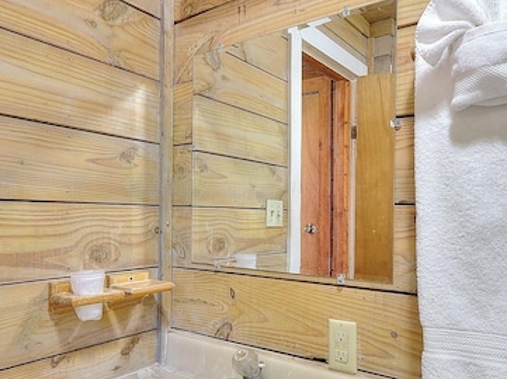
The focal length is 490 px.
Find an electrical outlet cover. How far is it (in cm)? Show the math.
Position in the image: (343, 346)
Edges: (340, 320), (344, 371)
Size in pixels = √((344 − 340)² + (371 − 320)²) = 51 px
Real size ≈ 10.0 cm
Distance from the camera = focal length × real size / size in pixels = 490 × 10.0 / 51 = 96.1 cm
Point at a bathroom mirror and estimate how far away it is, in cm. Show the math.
Position in the image: (297, 149)
Edges: (271, 270), (327, 17)
Size in pixels = √((327 − 271)² + (270 − 17)²) = 259 px
Real size ≈ 55.6 cm
Distance from the camera = focal length × real size / size in pixels = 490 × 55.6 / 259 = 105.2 cm
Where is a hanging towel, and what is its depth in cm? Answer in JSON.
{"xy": [503, 222], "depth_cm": 74.8}
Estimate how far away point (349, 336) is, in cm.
96.8
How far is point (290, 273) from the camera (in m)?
1.06
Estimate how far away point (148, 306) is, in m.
1.24
